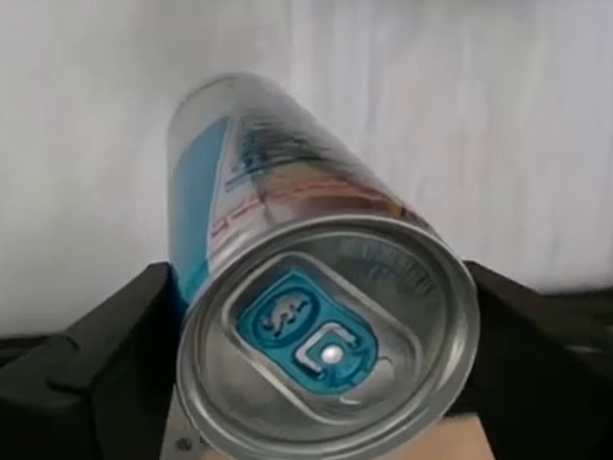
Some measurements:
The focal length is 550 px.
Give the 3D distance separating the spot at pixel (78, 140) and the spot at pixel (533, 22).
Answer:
~9.1 in
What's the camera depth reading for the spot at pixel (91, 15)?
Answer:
~9.0 in
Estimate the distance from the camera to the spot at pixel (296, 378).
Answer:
~3.7 in
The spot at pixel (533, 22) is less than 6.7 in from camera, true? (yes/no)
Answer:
No
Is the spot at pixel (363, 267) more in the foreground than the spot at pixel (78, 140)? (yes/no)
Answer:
Yes
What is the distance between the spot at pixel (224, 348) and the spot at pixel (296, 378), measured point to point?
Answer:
~0.5 in
